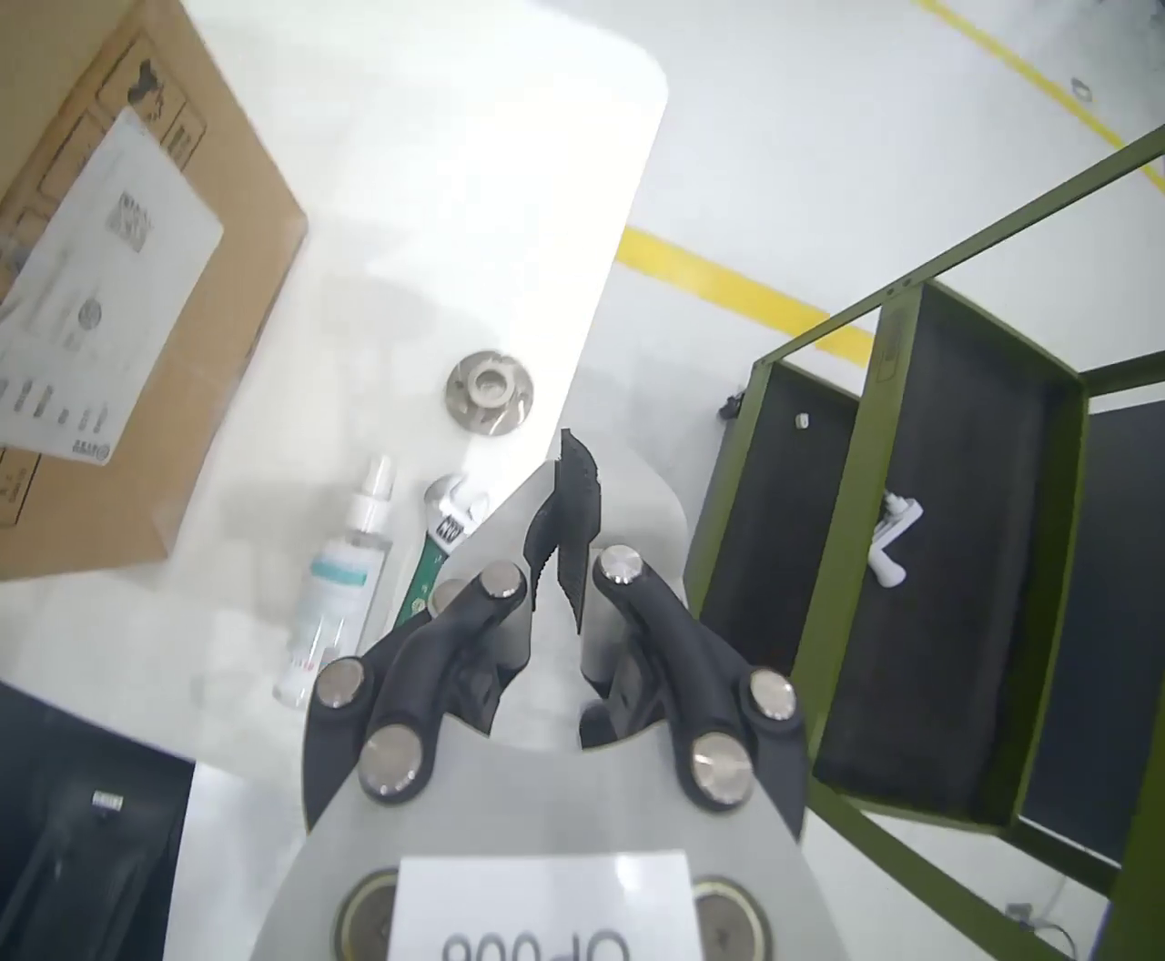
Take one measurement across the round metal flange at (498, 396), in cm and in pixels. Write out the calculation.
Real size ≈ 5.6 cm
Edges: (448, 379), (530, 407)
Size in pixels = √((530 − 448)² + (407 − 379)²) = 87 px
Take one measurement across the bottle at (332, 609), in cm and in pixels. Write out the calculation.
Real size ≈ 13.9 cm
Edges: (301, 707), (383, 455)
Size in pixels = √((383 − 301)² + (707 − 455)²) = 265 px
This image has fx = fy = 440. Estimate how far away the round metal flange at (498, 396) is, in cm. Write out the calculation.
Distance from the camera = focal length × real size / size in pixels = 440 × 5.6 / 87 = 28.3 cm
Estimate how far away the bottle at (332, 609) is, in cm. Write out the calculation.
Distance from the camera = focal length × real size / size in pixels = 440 × 13.9 / 265 = 23.1 cm
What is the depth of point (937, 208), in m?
1.166
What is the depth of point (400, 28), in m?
0.315
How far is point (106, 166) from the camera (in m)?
0.147
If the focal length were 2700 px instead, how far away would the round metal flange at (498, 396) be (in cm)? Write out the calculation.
Distance from the camera = focal length × real size / size in pixels = 2700 × 5.6 / 87 = 173.8 cm
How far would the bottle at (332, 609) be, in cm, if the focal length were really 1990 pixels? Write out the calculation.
Distance from the camera = focal length × real size / size in pixels = 1990 × 13.9 / 265 = 104.4 cm
